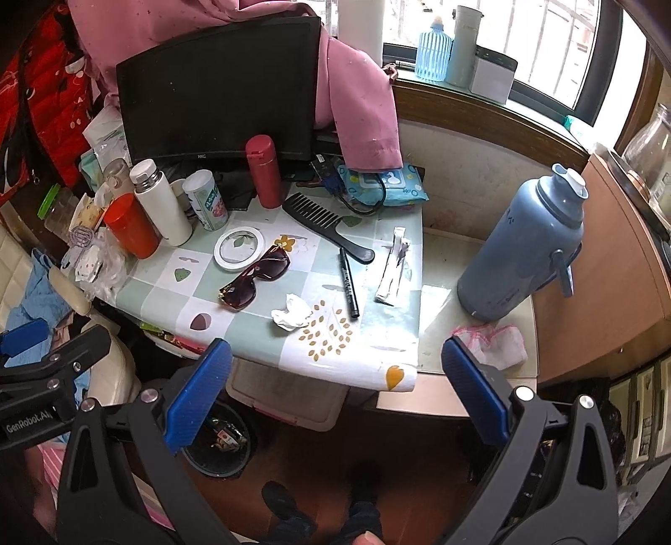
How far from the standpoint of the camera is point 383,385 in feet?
1.11

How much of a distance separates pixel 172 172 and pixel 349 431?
1092 millimetres

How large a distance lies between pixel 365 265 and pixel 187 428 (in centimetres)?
41.0

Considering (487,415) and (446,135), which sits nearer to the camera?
(487,415)

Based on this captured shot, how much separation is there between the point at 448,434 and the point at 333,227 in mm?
1008

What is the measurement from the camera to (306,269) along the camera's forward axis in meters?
0.46

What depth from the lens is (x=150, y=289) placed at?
0.43 meters

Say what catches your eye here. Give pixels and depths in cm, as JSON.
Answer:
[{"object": "crumpled white paper", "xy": [292, 317], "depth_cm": 38.8}, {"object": "worktop", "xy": [369, 356], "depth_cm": 36.0}]

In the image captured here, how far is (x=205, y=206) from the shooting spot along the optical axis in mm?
451

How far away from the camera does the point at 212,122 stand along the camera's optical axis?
43.2 centimetres

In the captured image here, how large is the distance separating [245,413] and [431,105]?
120.6 cm

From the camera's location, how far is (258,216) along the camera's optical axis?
0.53 meters

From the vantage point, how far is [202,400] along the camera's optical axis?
8.0 centimetres

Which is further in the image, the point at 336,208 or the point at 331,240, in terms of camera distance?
the point at 336,208

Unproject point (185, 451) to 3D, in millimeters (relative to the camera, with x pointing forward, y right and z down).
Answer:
(576, -489, 594)

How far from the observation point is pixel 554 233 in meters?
0.29

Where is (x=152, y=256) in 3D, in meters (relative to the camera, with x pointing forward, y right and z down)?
(0.475, -0.410, -0.027)

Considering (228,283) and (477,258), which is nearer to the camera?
(228,283)
